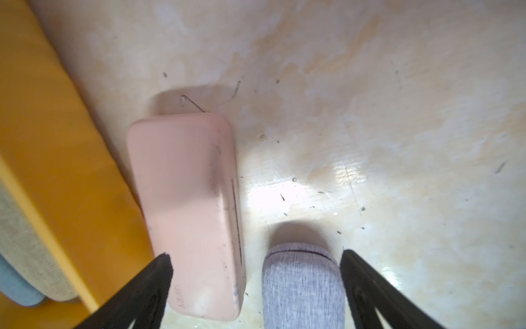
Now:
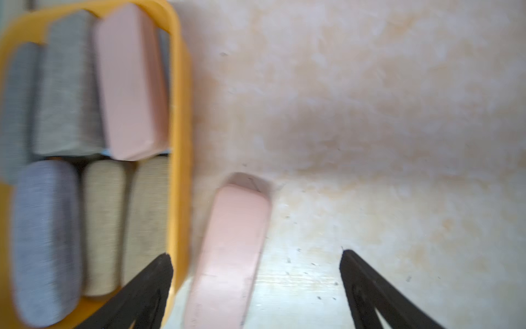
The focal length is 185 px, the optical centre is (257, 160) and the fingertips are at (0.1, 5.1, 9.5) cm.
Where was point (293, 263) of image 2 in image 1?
[290, 200]
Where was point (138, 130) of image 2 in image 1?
out of view
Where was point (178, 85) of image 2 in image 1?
out of view
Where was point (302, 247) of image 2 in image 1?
[299, 174]
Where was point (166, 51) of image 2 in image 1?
out of view
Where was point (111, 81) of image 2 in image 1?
out of view
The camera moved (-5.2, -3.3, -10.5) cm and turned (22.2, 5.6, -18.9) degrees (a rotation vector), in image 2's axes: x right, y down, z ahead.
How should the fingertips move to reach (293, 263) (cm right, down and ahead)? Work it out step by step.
Match in image 1: (290, 200)
Lens distortion: small
With the camera's turn undone = (290, 200) rotated by (-22.2, -5.6, 18.9) degrees = (246, 292)
Shift in x = 246 − 293 = -47 px
Pixels from centre = 246 − 257 = -11 px
Depth = (focal length × move right − pixels from centre × move ahead) ÷ shift = (185 × (-5.2) − (-11) × (-10.5)) ÷ (-47) = (-962 − 115.5) ÷ (-47) = -1077.5 ÷ (-47) = 22.9 cm
Right of the camera ≈ 4.4 cm
Down from the camera ≈ 11.8 cm
From the fingertips = (right, down, depth) − fingertips = (4.4, 11.8, 22.9) − (0.1, 5.1, 9.5) = (4.3, 6.7, 13.4) cm
Between the fingers? no
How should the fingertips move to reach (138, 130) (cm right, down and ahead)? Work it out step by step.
Match in image 1: out of view, so can't triangulate
Estimated depth ≈ 20.4 cm
Right of the camera ≈ -13.2 cm
Down from the camera ≈ -3.1 cm
From the fingertips = (right, down, depth) − fingertips = (-13.2, -3.1, 20.4) − (0.1, 5.1, 9.5) = (-13.3, -8.2, 10.9) cm
Between the fingers? no
